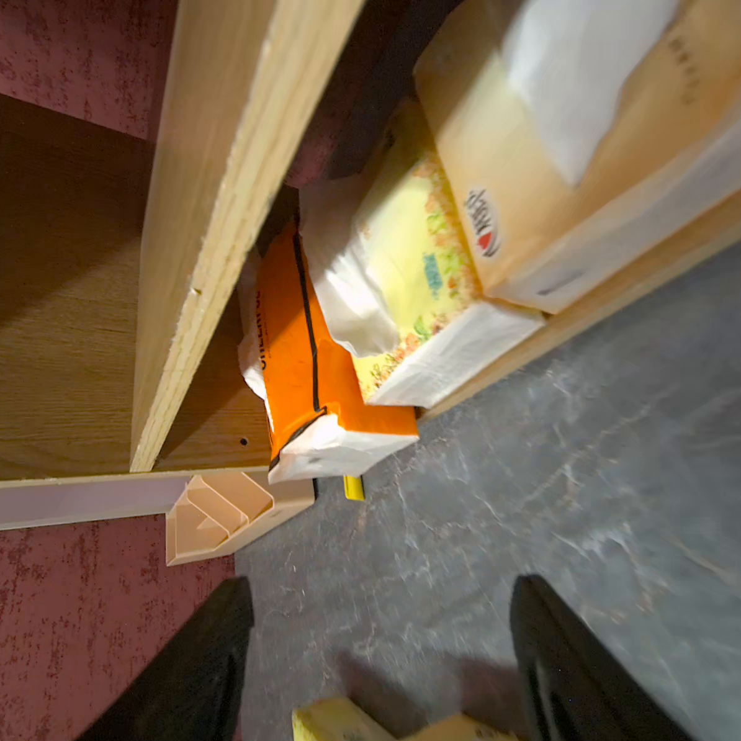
**Question:** The orange pack at (x=334, y=435), left or right of the fingertips, and how much? Tell me briefly.
**Answer:** 2.4 centimeters left to line up with the orange pack at (x=334, y=435).

**Question:** Along the line the hand is pointing, how far ahead of the fingertips does the orange pack at (x=334, y=435) lie? Tell me briefly.
**Answer:** Around 12.9 centimeters forward.

